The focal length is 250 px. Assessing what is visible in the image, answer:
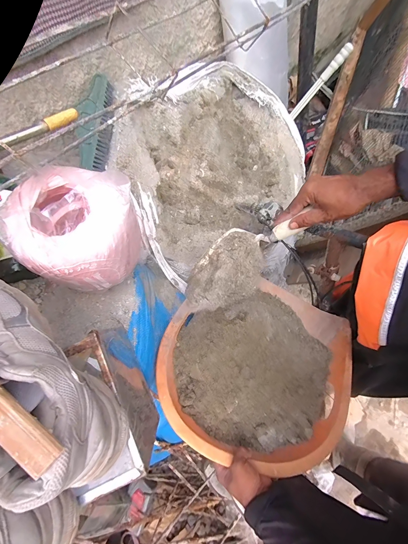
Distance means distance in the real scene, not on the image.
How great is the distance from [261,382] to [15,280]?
1.729ft

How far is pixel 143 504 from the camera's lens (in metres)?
0.913

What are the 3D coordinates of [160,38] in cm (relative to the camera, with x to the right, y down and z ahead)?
(-11.1, -59.9, 64.8)

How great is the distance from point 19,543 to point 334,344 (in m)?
0.643

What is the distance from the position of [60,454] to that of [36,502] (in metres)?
0.030

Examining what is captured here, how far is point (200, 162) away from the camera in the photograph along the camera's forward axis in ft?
2.264

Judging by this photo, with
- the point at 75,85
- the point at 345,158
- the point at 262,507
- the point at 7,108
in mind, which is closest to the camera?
the point at 262,507

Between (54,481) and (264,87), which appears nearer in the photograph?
(54,481)

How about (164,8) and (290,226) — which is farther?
(164,8)

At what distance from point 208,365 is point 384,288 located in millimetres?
363

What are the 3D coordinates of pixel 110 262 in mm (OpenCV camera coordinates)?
(-137, -14, 368)

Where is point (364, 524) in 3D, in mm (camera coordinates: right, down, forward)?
(264, 415, 416)

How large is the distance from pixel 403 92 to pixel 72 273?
166.8 centimetres

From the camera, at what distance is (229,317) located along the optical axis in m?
0.558

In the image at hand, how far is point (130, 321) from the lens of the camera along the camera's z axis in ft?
1.567

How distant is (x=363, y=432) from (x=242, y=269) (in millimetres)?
1206

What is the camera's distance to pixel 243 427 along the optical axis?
0.553 meters

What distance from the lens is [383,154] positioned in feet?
3.525

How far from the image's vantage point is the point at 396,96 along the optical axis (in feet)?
4.043

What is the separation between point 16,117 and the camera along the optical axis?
505 millimetres

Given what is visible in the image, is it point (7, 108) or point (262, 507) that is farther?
point (7, 108)

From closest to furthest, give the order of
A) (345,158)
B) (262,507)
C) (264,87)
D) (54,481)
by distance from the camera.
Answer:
(54,481) → (262,507) → (264,87) → (345,158)

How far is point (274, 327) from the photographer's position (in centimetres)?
58.2
